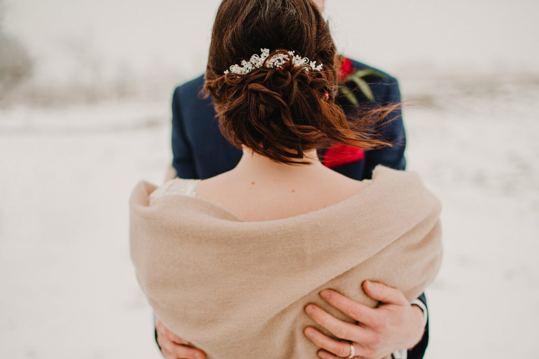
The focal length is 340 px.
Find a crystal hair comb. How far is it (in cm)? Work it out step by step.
Pixel: (272, 62)
Endpoints: (224, 71), (321, 63)
Apparent size = √((321 - 224)² + (71 - 63)²) = 97 px
Physical size ≈ 11.5 cm
Depth = focal length × physical size / apparent size = 340 × 11.5 / 97 = 40.3 cm
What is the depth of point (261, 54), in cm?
39.8
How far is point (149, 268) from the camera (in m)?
0.434
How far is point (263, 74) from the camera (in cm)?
38.4
